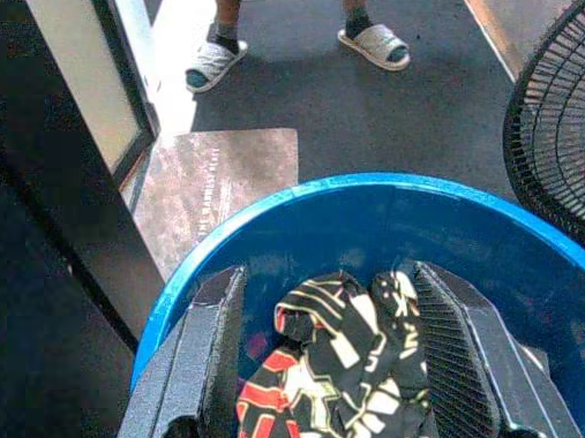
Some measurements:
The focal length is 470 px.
Prompt: Of the patterned cloth at (340, 395) and the spot at pixel (523, 38), which is a longer way from the camera?
Response: spot at pixel (523, 38)

Prompt: Give me the depth of the spot at pixel (157, 72). Answer in centimeters. Digits only.
Response: 122.6

Prompt: If you measured from the camera, would the spot at pixel (241, 68) or the spot at pixel (414, 421) be closer?
Response: spot at pixel (414, 421)

Prompt: The spot at pixel (302, 204) closer than the spot at pixel (207, 361)? Answer yes or no.
Response: no

